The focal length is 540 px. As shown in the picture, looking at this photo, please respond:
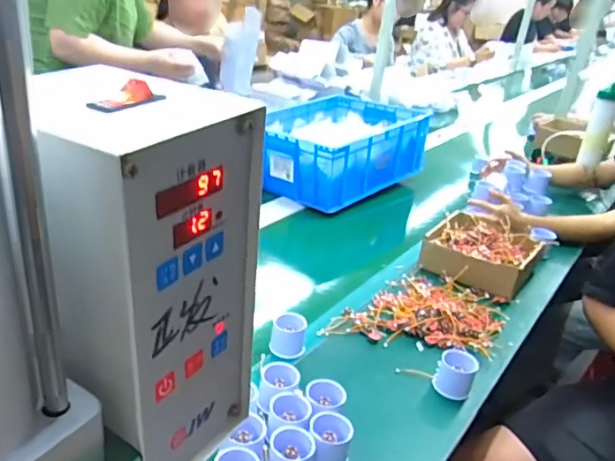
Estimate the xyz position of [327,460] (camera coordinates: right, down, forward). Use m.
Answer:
(0.023, 0.272, 0.631)

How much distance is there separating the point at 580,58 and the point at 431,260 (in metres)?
1.102

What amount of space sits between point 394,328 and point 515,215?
49.9 centimetres

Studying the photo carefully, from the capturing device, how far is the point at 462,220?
1.228 m

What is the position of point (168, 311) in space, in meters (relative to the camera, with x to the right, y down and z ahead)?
(-0.059, 0.034, 0.223)

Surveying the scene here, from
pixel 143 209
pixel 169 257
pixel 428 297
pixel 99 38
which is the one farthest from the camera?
pixel 99 38

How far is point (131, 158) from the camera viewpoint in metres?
0.176

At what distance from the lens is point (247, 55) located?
1.692m

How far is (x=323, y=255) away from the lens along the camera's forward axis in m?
1.474

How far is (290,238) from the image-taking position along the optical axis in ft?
4.802

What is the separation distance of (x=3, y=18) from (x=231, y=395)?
219 millimetres

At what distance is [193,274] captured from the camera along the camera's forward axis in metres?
0.229

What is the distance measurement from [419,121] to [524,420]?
0.788 m

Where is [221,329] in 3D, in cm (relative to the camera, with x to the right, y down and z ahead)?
(-4.3, 5.0, 26.4)

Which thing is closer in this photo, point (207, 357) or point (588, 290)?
point (207, 357)

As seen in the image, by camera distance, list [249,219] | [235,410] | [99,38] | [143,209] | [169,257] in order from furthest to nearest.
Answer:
1. [99,38]
2. [235,410]
3. [249,219]
4. [169,257]
5. [143,209]

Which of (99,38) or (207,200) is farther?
(99,38)

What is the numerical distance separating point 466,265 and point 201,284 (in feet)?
2.891

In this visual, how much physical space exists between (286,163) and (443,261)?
1.539 ft

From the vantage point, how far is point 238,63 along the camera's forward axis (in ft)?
5.612

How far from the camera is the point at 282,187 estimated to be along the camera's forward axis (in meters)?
1.362

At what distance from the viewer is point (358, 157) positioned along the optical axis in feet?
4.376
